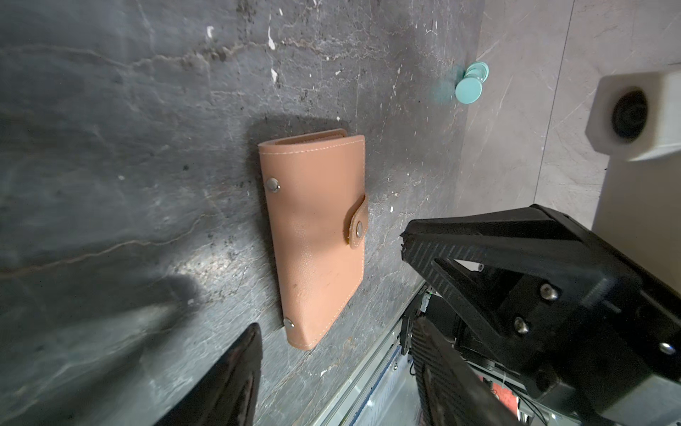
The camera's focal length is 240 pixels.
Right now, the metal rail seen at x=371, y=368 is 242 mm from the gripper tips.
